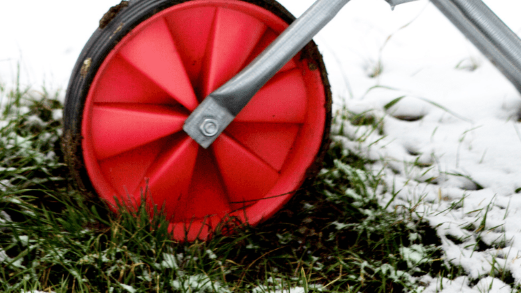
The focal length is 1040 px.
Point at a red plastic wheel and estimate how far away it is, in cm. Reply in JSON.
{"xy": [169, 94], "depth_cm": 140.8}
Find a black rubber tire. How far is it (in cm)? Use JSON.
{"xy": [136, 18], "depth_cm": 135.5}
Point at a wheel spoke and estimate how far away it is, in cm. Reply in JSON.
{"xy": [131, 126], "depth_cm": 138.7}
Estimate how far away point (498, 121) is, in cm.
169.2
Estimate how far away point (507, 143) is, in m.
1.631
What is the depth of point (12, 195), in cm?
144.7
